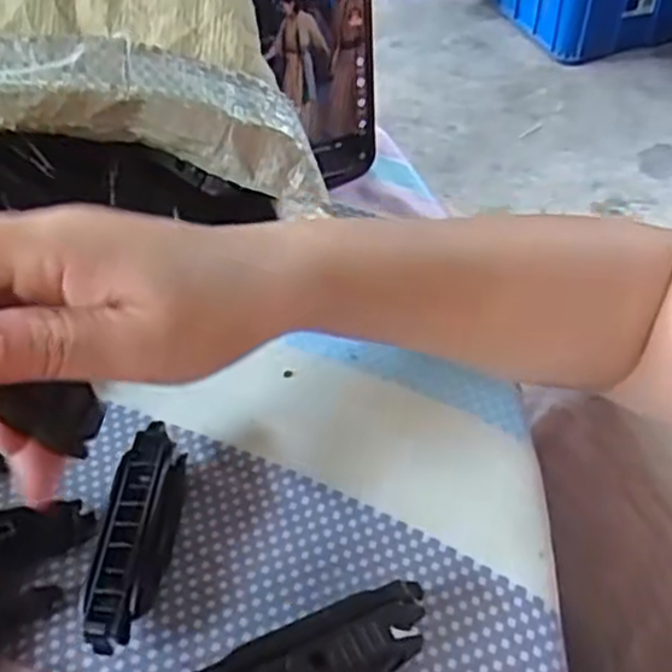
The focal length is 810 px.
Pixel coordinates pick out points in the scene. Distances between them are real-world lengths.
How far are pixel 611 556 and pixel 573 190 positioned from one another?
1.498 meters

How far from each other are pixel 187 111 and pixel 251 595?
187mm

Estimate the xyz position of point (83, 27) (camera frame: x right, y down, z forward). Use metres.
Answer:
(-0.116, -0.142, 0.356)

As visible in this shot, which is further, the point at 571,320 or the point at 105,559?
the point at 571,320

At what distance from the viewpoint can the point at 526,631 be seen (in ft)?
0.955

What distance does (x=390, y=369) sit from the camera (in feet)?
1.183

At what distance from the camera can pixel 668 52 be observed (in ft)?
7.253

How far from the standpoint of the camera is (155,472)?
0.302m

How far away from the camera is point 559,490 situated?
43.9cm

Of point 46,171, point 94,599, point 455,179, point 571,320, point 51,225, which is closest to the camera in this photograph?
point 51,225

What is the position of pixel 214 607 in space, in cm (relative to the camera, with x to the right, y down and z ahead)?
(-4.3, 9.5, 29.4)

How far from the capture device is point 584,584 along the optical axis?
437mm

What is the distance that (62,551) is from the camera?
0.304 metres

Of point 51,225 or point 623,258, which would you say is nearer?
point 51,225

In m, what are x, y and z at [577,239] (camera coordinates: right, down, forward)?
(0.103, -0.042, 0.349)

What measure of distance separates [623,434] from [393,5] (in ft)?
7.814

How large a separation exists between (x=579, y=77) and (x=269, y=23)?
6.245 ft

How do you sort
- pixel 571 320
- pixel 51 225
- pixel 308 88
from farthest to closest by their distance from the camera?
1. pixel 308 88
2. pixel 571 320
3. pixel 51 225

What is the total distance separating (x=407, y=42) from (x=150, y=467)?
2230mm

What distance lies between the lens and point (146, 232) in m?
0.239

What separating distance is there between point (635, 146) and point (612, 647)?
1.668 meters

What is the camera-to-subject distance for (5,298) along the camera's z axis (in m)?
0.229

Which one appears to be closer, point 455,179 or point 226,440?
point 226,440
